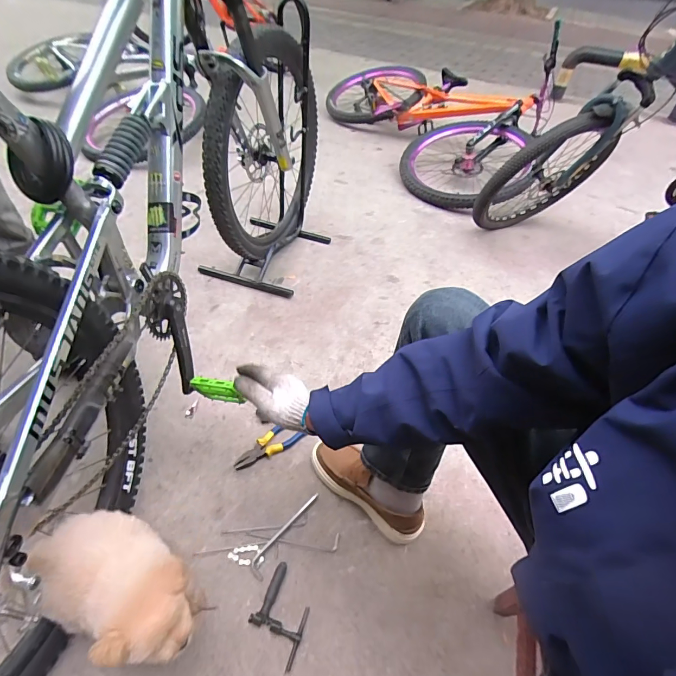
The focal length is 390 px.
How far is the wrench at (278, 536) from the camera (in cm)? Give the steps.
Opposite edges: (315, 493), (256, 578)
Actual size parallel to the image plane: about 21.2 cm
Size in pixels = sqrt((315 - 256)^2 + (578 - 493)^2) = 103 px
Distance from the camera = focal length * actual size / size in pixels = 390 * 21.2 / 103 = 80.3 cm
